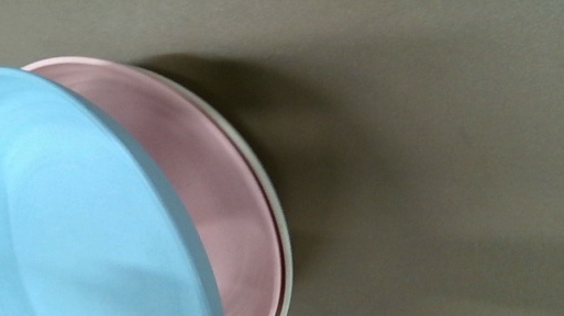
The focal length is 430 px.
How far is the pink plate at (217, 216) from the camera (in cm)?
19.7
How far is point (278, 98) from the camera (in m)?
0.202
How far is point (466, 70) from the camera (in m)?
0.168
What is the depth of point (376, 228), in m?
0.206
